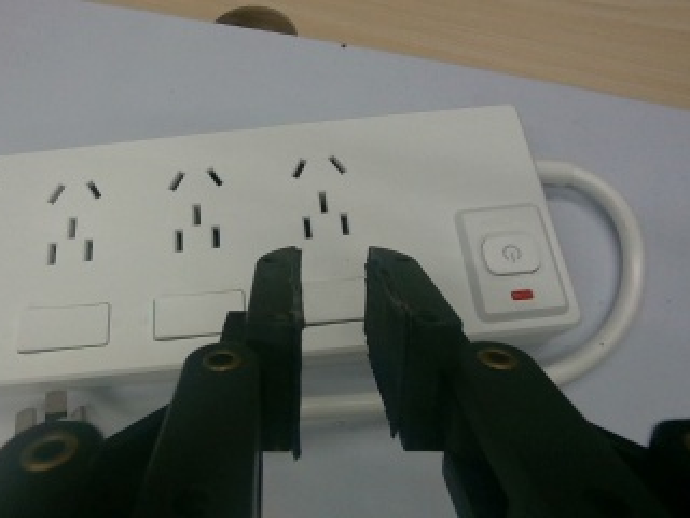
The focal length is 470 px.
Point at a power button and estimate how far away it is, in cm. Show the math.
Location: (512, 253)
Edges: (483, 257), (537, 251)
Size in pixels = sqrt((537 - 483)^2 + (257 - 251)^2) = 54 px
Actual size ≈ 1.8 cm
Distance from the camera = focal length * actual size / size in pixels = 470 * 1.8 / 54 = 15.7 cm
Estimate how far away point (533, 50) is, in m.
0.246
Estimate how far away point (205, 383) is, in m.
0.069
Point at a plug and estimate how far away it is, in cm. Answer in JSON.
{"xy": [52, 409], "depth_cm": 15.1}
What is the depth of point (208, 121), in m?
0.209
